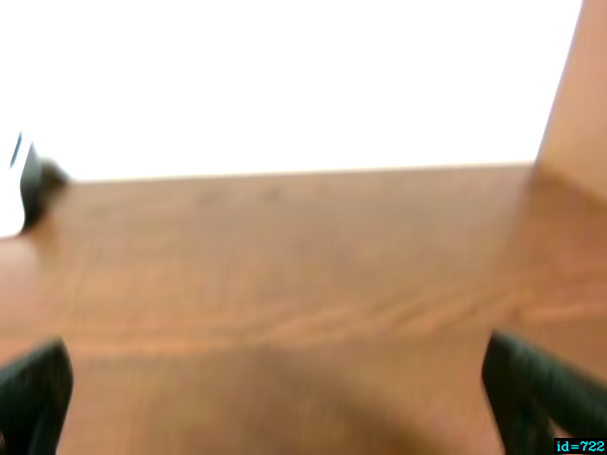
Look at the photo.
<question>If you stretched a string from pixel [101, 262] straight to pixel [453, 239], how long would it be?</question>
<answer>approximately 38.2 cm</answer>
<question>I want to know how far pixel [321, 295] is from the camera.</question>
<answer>approximately 38.0 cm</answer>
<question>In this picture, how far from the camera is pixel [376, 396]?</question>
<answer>approximately 29.1 cm</answer>
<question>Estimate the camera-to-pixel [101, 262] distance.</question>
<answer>approximately 40.1 cm</answer>
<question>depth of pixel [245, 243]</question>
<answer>approximately 44.7 cm</answer>
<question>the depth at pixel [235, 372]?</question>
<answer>approximately 29.9 cm</answer>
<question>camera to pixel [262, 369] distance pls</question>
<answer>approximately 30.3 cm</answer>
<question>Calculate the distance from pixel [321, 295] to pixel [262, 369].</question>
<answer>approximately 10.1 cm</answer>
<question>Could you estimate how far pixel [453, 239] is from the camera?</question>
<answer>approximately 47.9 cm</answer>
